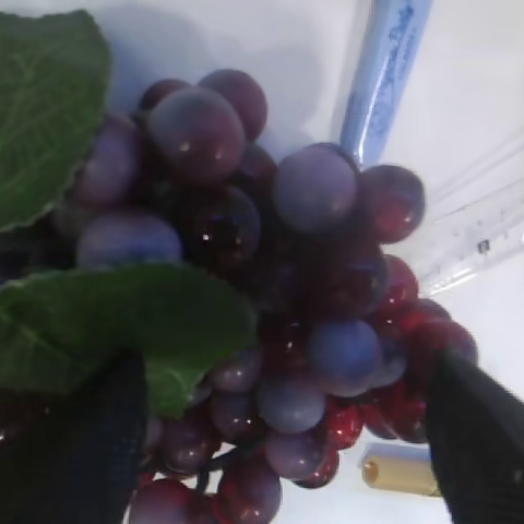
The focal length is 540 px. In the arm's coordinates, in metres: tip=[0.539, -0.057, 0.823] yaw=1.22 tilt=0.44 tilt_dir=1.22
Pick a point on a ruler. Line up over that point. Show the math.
Ruler: pixel (507, 223)
Going straight down, the gripper lands at: (254, 343)
Gap right in the picture ≈ 0.119 m
Gap up in the picture ≈ 0.005 m
Picture right, in the arm's axes = (cos(yaw), sin(yaw)) = (cos(1.22), sin(1.22)) = (0.344, 0.939)
Picture up, in the arm's axes = (-sin(yaw), cos(yaw)) = (-0.939, 0.344)
Move = gap right × picture right + gap up × picture up = 0.119 × (0.344, 0.939) + 0.005 × (-0.939, 0.344) = (0.036, 0.113) m
New position = tip + move = (0.539, -0.057) + (0.036, 0.113) = (0.575, 0.056) m
Distance to move = √(0.036² + 0.113²) = 0.119 m
Already lined up (within 0.02 m)? 0.119 ≥ 0.02, so no
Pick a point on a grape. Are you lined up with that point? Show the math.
Grape: pixel (237, 86)
Going straight down, the gripper lands at: (254, 343)
Gap right in the picture ≈ 0.001 m
Gap up in the picture ≈ 0.062 m
Picture right, in the arm's axes = (cos(yaw), sin(yaw)) = (cos(1.22), sin(1.22)) = (0.344, 0.939)
Picture up, in the arm's axes = (-sin(yaw), cos(yaw)) = (-0.939, 0.344)
Move = gap right × picture right + gap up × picture up = 0.001 × (0.344, 0.939) + 0.062 × (-0.939, 0.344) = (-0.058, 0.022) m
New position = tip + move = (0.539, -0.057) + (-0.058, 0.022) = (0.481, -0.035) m
Distance to move = √((-0.058)² + 0.022²) = 0.062 m
Lined up (within 0.02 m)? 0.062 ≥ 0.02, so no
